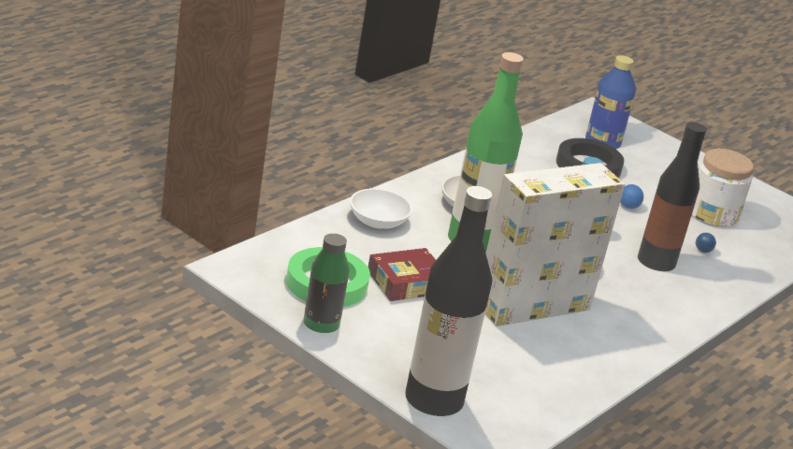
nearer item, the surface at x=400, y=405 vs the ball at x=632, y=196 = The surface at x=400, y=405
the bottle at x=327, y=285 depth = 1.90 m
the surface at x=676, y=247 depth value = 2.20 m
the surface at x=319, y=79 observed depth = 4.33 m
